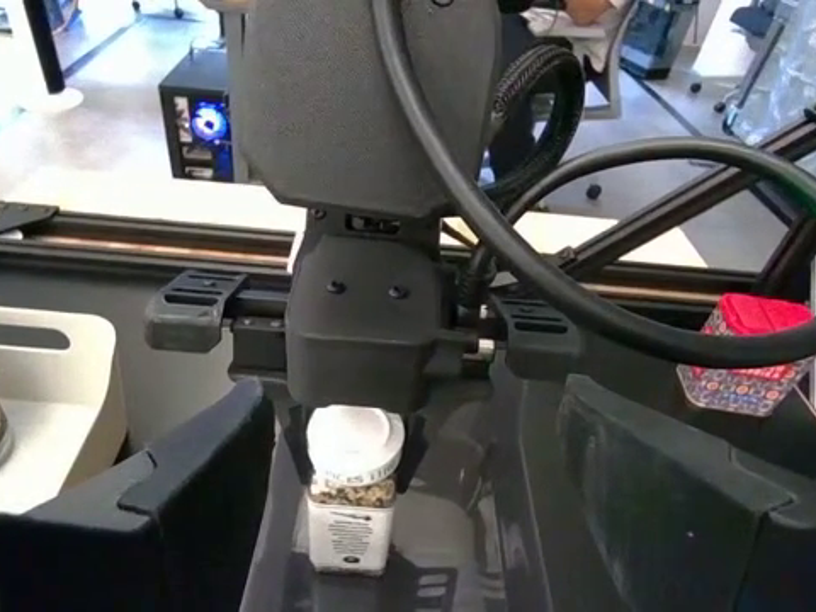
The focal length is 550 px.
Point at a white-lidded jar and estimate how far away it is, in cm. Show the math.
Location: (352, 434)
Endpoints: (310, 487), (395, 492)
Apparent span = sqrt((395 - 310)**2 + (492 - 487)**2) = 85 px
Physical span ~ 4.1 cm
Distance = focal length * physical span / apparent span = 550 * 4.1 / 85 = 26.5 cm
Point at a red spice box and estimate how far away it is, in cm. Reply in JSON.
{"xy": [745, 391], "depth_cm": 40.5}
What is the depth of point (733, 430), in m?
0.407
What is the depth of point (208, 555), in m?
0.071
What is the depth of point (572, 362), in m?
0.226
